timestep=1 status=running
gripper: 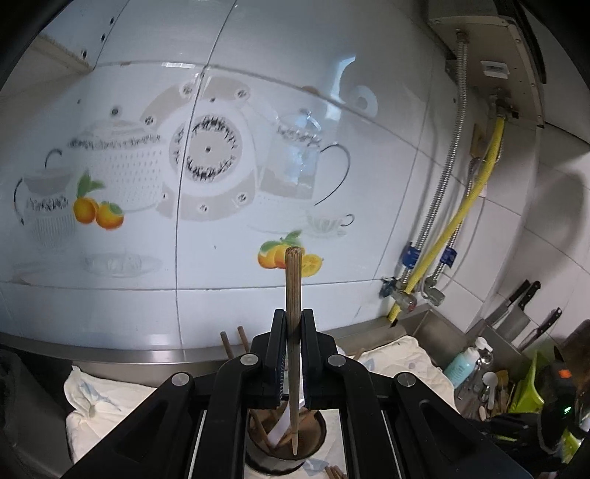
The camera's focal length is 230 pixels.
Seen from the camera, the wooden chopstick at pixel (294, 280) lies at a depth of 4 in.
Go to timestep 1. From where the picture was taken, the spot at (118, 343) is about 9 in away.
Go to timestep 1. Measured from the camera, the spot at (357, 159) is 11 in away.
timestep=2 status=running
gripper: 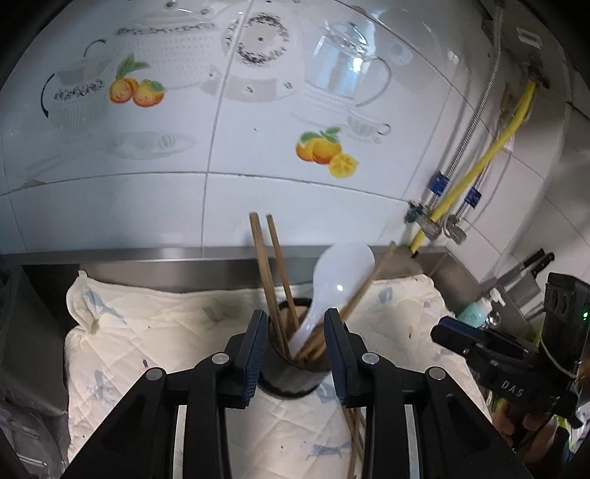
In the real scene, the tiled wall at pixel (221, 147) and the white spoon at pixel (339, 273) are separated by 8 in, point to point.
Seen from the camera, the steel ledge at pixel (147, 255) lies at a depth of 10 in.
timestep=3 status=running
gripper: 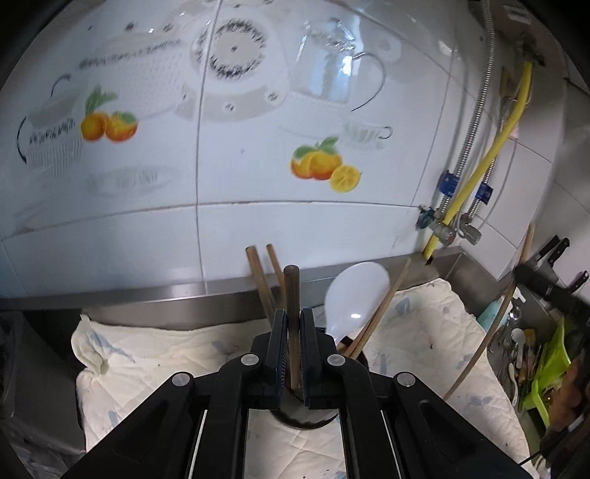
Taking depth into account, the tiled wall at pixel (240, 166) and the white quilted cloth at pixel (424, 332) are 18 in apart.
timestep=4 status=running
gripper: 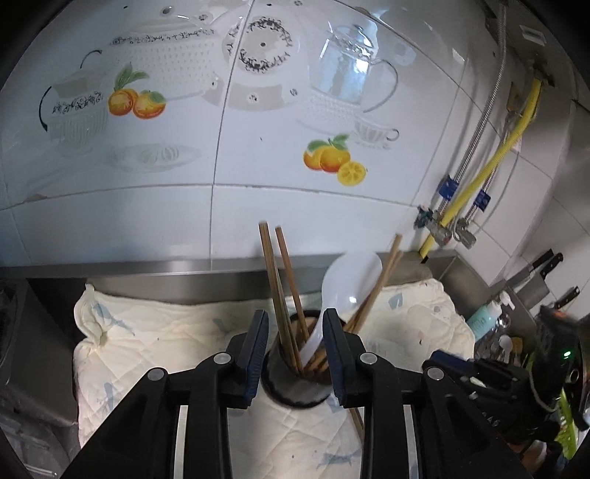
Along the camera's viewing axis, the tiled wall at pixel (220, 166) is 9 in out.
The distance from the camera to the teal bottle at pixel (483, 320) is 16 in.
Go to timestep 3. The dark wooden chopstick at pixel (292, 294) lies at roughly 5 in from the camera.
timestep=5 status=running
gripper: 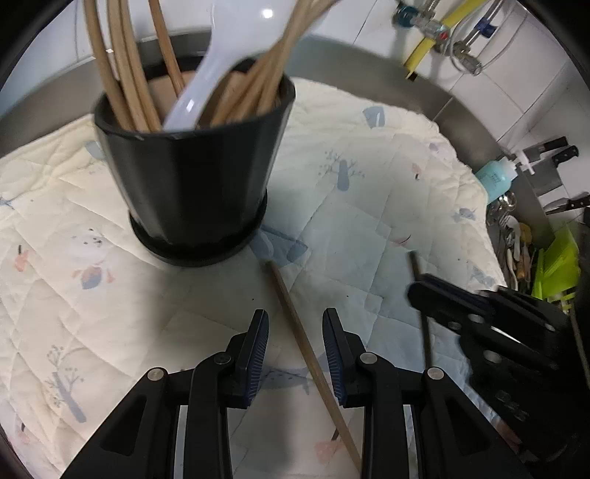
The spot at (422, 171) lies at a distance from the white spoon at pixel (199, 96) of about 12 in.
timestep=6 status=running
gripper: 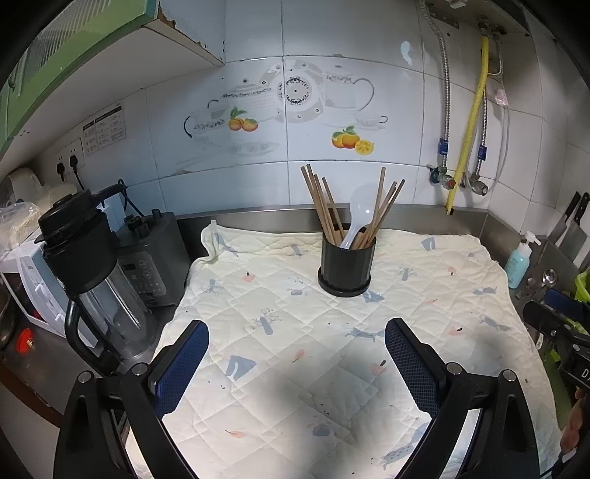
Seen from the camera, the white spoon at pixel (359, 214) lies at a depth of 17 in.
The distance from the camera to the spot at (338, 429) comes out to 9 in.
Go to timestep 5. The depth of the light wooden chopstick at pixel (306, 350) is 6 in.
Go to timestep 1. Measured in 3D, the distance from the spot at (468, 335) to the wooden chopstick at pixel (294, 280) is 26 in.
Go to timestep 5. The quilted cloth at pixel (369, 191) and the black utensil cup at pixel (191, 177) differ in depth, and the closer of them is the black utensil cup.
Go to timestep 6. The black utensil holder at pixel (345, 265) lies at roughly 16 in from the camera.
